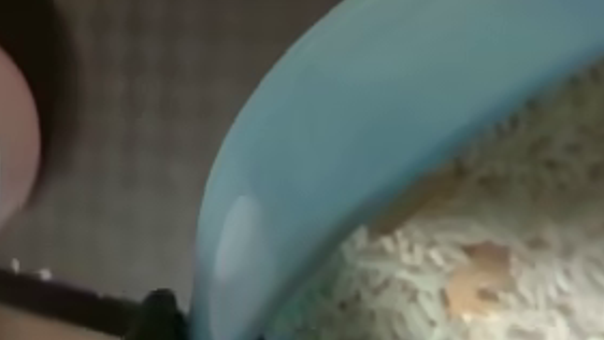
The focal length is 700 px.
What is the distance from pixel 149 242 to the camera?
308 mm

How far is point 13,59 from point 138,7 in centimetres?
7.2

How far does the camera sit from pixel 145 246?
309mm

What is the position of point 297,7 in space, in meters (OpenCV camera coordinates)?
(-0.002, -0.062, 0.266)

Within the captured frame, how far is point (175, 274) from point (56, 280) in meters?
0.066

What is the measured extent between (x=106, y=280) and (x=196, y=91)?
10.1cm

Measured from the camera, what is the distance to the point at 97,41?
11.62 inches

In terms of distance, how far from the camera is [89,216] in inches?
12.40

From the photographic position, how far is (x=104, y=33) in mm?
294

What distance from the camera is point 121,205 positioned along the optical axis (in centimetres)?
30.9

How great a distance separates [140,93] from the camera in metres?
0.294

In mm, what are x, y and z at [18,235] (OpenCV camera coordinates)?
(-139, 33, 330)

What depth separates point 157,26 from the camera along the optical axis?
0.285 m

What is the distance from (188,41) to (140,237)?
9.0 centimetres
